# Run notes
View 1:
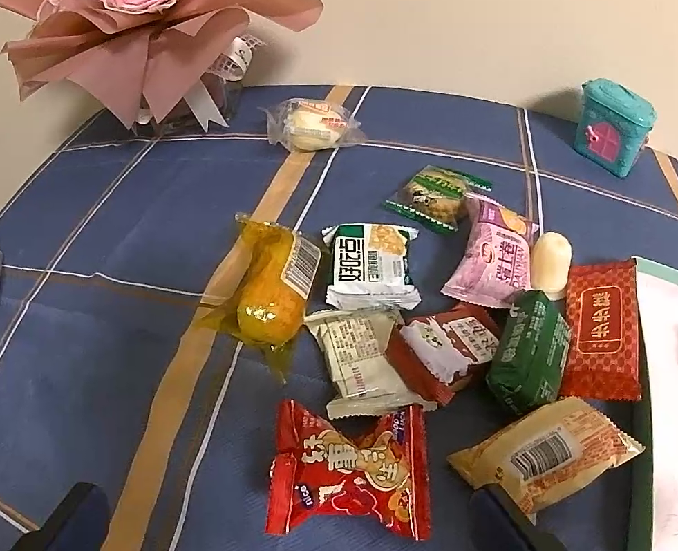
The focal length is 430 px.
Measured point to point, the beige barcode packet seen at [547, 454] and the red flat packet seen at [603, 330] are 11.2 cm apart.
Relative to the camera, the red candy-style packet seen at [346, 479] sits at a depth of 17.7 cm.
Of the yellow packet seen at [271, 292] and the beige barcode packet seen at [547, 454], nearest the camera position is the beige barcode packet.
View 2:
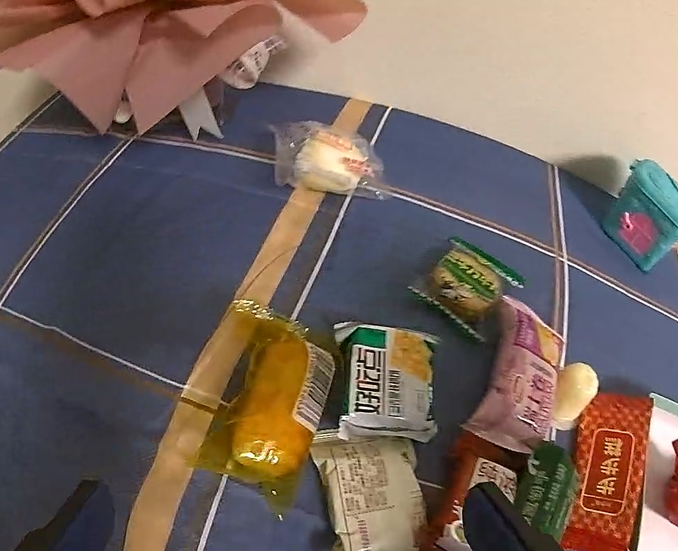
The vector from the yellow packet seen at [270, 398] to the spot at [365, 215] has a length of 19.0 cm.
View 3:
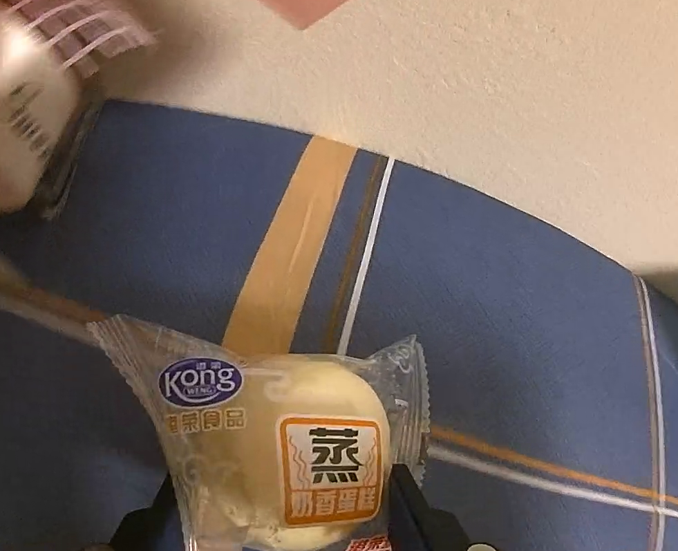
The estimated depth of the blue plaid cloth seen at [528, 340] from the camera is 18.4 cm.
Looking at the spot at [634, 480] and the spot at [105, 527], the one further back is the spot at [634, 480].
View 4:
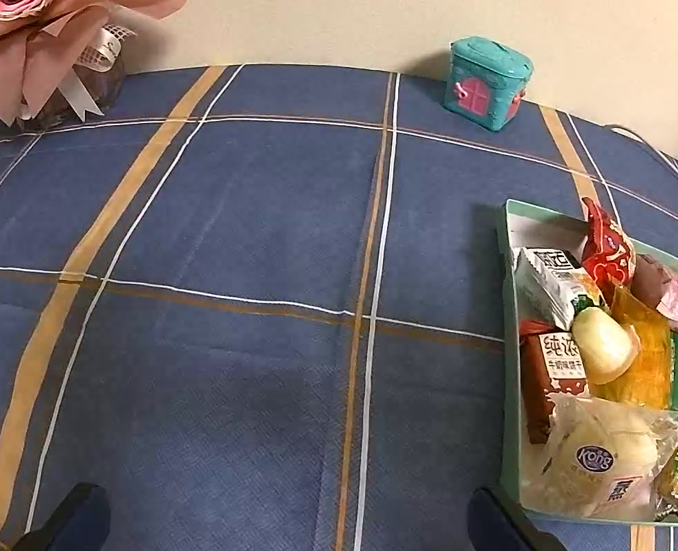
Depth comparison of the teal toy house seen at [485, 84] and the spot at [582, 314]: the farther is the teal toy house seen at [485, 84].
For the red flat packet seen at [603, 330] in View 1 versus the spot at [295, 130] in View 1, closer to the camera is the red flat packet seen at [603, 330] in View 1.
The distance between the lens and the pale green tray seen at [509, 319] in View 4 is 26.3 cm.
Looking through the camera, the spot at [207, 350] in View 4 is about 25.4 cm away.
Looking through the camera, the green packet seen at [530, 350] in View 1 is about 21.9 cm away.
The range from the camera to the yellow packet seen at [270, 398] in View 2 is 20.2 cm.
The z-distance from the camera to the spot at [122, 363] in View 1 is 27.2 cm.
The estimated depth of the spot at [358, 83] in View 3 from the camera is 19.4 cm.
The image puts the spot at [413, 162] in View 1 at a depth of 39.9 cm.
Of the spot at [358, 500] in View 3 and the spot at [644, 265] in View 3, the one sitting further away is the spot at [644, 265] in View 3.
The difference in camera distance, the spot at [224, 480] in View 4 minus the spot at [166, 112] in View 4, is -23.6 cm.
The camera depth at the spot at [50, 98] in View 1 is 62.9 cm.
